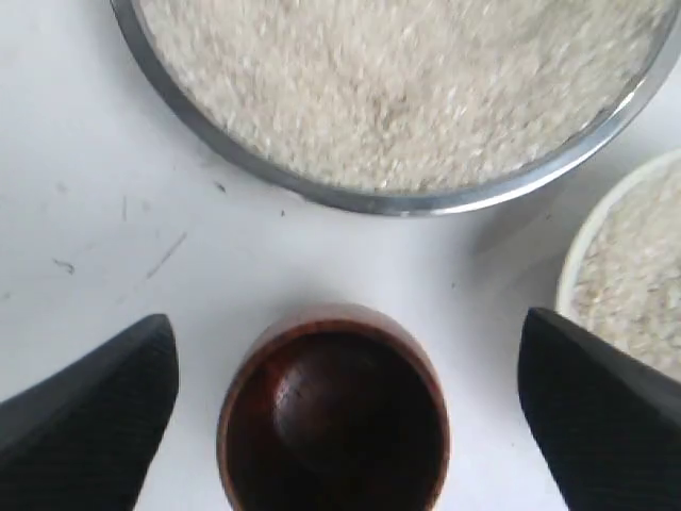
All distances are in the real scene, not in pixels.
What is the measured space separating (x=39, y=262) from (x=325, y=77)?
0.138 meters

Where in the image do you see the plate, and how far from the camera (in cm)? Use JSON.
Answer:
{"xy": [351, 198], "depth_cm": 19.2}

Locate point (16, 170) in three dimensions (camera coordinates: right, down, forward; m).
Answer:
(-0.134, -0.026, 0.219)

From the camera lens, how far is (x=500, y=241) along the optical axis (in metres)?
0.223

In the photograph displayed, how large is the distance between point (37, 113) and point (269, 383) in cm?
14.8

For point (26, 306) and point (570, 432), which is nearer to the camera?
point (570, 432)

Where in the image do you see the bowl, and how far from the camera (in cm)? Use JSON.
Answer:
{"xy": [569, 261], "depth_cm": 17.4}

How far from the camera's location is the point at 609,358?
8.8cm

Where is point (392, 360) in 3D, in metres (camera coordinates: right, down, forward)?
(0.019, 0.047, 0.197)

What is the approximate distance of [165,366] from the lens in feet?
0.347

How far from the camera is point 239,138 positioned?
19.1 centimetres

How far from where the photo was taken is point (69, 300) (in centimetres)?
21.6

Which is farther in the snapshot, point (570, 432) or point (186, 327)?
point (186, 327)

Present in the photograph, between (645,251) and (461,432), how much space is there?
0.101 metres

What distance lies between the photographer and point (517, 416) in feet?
0.723

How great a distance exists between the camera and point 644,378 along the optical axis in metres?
0.082

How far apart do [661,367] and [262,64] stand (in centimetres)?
17.5

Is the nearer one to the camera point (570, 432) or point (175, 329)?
point (570, 432)

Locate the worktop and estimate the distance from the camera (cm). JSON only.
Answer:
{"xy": [86, 213], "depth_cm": 21.9}

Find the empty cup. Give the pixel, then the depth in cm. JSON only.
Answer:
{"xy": [332, 421], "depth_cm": 19.6}

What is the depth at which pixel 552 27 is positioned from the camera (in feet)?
0.666
